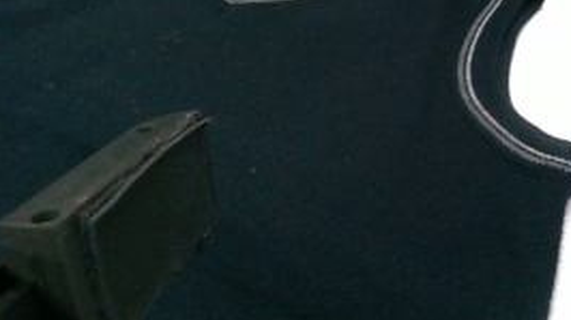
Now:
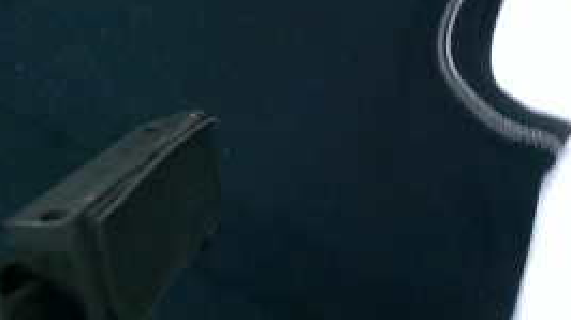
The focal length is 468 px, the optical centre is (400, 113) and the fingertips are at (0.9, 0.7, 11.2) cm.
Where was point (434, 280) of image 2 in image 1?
[465, 298]
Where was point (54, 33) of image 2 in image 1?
[86, 55]
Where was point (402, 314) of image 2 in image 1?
out of view
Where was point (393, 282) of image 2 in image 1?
[425, 300]
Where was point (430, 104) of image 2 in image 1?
[453, 130]
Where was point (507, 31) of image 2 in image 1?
[524, 65]
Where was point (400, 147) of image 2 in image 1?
[425, 169]
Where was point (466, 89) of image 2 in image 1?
[488, 116]
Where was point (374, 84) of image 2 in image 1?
[398, 110]
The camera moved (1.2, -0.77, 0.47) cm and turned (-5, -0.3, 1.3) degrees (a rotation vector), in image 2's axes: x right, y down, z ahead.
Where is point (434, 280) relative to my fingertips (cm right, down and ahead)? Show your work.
Same point in image 1: (465, 298)
Lens distortion: small
Corrected for the turn = (465, 298) rotated by (5, 0.3, -1.3) degrees = (469, 251)
Shift in x = 469 - 434 = 35 px
Pixels from centre = 469 - 400 = 69 px
Depth = (focal length * move right - pixels from centre * move ahead) / shift = (468 * 1.2 - 69 * 0.47) / 35 = (561.6 - 32.43) / 35 = 529.17 / 35 = 15.1 cm
Right of the camera = (x - centre x) * depth / focal length = (434 - 400) * 15.1 / 468 = 1.1 cm
Down from the camera = (y - centre y) * depth / focal length = (280 - 113) * 15.1 / 468 = 5.4 cm
From the fingertips = (right, down, depth) - fingertips = (1.1, 5.4, 15.1) - (0.9, 0.7, 11.2) = (0.2, 4.7, 3.9) cm
Is that point where the fingertips would close? no
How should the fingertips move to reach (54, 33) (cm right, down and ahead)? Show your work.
Same point in image 1: (86, 55)
Lens distortion: small
Corrected for the turn = (86, 55) rotated by (5, 0.3, -1.3) degrees = (83, 21)
Shift in x = 83 - 54 = 29 px
Pixels from centre = 83 - 400 = -317 px
Depth = (focal length * move right - pixels from centre * move ahead) / shift = (468 * 1.2 - (-317) * 0.47) / 29 = (561.6 - (-148.99)) / 29 = 710.59 / 29 = 24.5 cm
Right of the camera ≈ -18.3 cm
Down from the camera ≈ -4.2 cm
From the fingertips = (right, down, depth) - fingertips = (-18.3, -4.2, 24.5) - (0.9, 0.7, 11.2) = (-19.2, -4.9, 13.3) cm
Is that point where the fingertips would close? no
